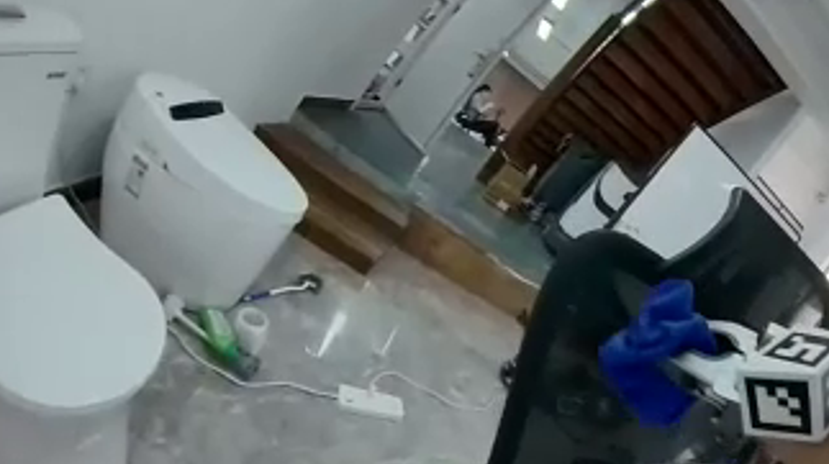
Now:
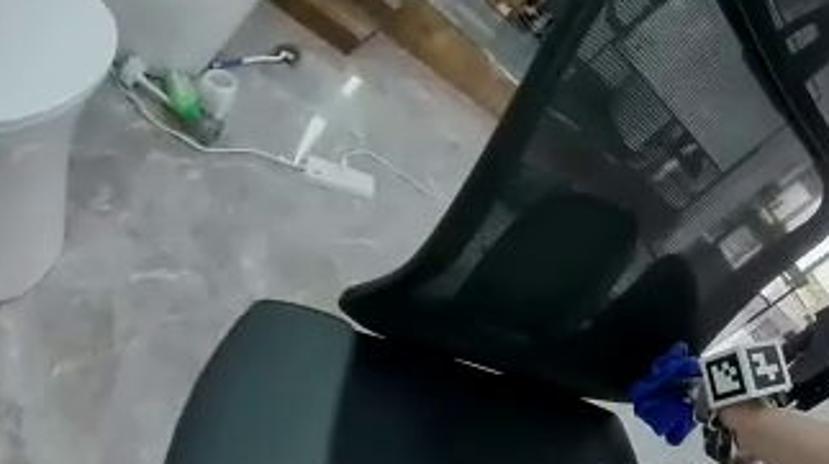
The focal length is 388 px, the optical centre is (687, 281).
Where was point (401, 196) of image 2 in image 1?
[428, 413]
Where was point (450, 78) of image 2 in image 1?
[461, 282]
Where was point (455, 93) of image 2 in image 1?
[467, 296]
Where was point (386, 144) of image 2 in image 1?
[409, 362]
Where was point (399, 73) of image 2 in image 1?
[413, 285]
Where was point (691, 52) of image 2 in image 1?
hidden
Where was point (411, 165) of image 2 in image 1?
[435, 379]
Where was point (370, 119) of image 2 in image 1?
[392, 338]
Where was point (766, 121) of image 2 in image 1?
hidden
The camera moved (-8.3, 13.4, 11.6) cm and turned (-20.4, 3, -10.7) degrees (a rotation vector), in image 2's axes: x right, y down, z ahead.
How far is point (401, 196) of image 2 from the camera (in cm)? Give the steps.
In image 1: (428, 413)
Lens distortion: too large to triangulate
Depth by eye ~ 113.2 cm
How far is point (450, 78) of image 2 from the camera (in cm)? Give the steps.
In image 1: (461, 282)
Lens distortion: too large to triangulate
Depth by eye ~ 187.5 cm
